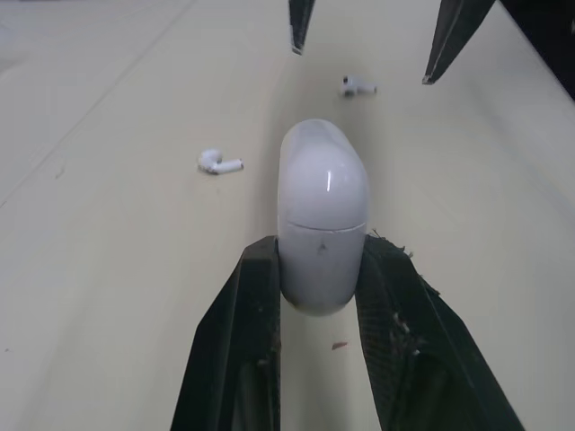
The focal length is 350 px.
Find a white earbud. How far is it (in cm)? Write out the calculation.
Position in the image: (354, 85)
Edges: (341, 86), (375, 86)
Size in the image = 375 - 341 = 34 px
Real size ≈ 2.8 cm
Distance from the camera = focal length · real size / size in the image = 350 · 2.8 / 34 = 28.8 cm
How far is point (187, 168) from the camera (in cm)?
24.0
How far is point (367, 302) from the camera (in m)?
0.076
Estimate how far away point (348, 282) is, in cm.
8.0
